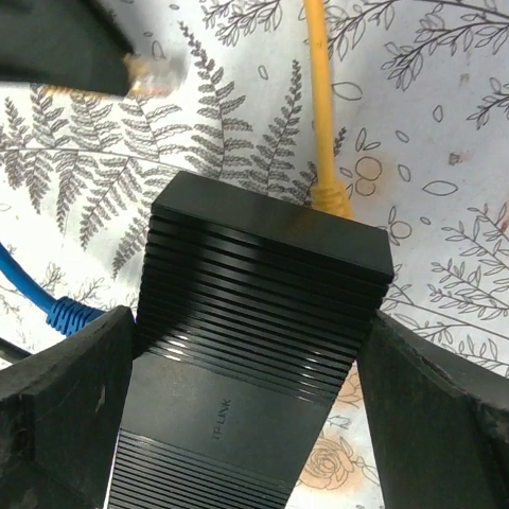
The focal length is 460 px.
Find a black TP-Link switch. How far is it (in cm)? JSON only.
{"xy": [269, 273], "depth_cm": 12.4}
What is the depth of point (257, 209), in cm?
13.2
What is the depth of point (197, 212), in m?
0.123
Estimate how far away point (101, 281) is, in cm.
19.8
